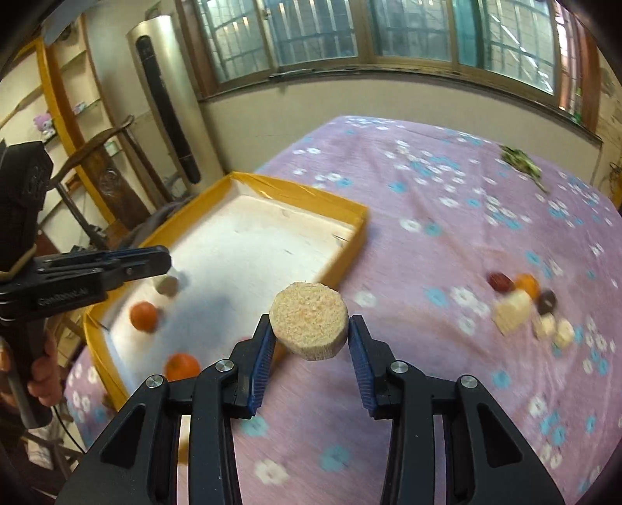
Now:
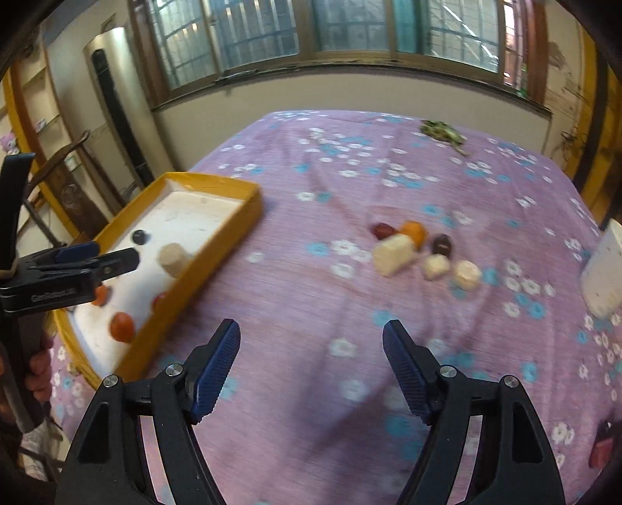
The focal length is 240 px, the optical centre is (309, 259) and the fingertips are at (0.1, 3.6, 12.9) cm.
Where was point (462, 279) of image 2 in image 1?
[561, 339]
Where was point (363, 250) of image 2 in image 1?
[481, 301]
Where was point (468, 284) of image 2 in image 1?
[564, 344]
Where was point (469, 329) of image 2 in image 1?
[560, 388]
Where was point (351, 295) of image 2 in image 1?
[472, 354]
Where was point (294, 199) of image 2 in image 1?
[397, 227]
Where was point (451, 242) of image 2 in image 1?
[555, 299]
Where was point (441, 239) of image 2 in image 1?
[548, 295]
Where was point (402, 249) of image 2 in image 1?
[525, 308]
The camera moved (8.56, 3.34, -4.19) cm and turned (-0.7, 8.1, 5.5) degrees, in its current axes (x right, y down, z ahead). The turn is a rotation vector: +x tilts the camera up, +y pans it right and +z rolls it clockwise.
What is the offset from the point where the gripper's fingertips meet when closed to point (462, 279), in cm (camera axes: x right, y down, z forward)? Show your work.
In image 1: (561, 339)
Lens distortion: too large to triangulate
Estimated depth ≈ 19.7 cm
Right of the camera ≈ 14.9 cm
Down from the camera ≈ 2.0 cm
Offset = (right, down, depth) - fingertips = (14.9, 2.0, 19.7) - (0.1, 3.6, 12.9) = (14.8, -1.6, 6.8) cm
Between the fingers? no
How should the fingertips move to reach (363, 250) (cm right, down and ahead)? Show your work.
In image 1: (481, 301)
Lens distortion: too large to triangulate
Estimated depth ≈ 24.9 cm
Right of the camera ≈ 5.8 cm
Down from the camera ≈ -0.9 cm
Offset = (right, down, depth) - fingertips = (5.8, -0.9, 24.9) - (0.1, 3.6, 12.9) = (5.7, -4.5, 12.0) cm
Between the fingers? no
